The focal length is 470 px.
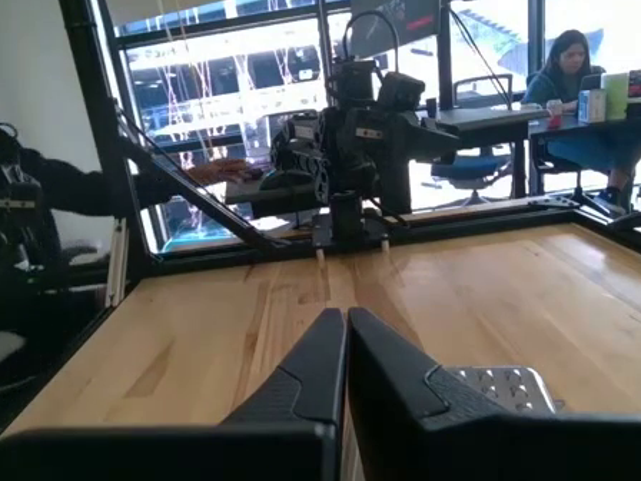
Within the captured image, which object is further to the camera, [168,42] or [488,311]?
[168,42]

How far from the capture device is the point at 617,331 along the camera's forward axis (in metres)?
0.45

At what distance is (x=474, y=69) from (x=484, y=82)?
108 millimetres

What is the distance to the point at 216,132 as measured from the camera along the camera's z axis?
10.795 feet

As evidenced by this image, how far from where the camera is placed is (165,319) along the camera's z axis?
1.976ft

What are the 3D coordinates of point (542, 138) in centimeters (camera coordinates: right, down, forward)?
(121.8, -56.1, 259.6)

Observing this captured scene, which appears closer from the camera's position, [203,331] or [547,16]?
[203,331]

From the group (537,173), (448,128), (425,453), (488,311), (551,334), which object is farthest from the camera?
(537,173)

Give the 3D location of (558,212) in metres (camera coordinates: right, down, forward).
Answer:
(0.387, -0.045, 0.770)

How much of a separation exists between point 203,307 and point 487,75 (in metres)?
3.01

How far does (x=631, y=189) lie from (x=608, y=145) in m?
0.32

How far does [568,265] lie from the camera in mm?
608

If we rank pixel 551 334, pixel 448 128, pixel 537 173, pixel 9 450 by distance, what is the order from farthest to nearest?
pixel 537 173
pixel 448 128
pixel 551 334
pixel 9 450

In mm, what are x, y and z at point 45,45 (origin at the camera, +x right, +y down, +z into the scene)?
(-1679, -1191, 2739)

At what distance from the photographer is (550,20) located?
121.46 inches

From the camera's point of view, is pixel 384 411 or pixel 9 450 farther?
pixel 384 411

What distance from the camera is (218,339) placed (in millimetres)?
532

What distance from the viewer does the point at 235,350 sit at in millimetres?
505

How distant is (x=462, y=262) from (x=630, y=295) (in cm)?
20.5

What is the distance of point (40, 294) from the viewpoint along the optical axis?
30.66 inches

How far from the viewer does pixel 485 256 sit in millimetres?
672

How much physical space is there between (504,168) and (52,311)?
274.6 centimetres

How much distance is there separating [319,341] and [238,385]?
38.1cm
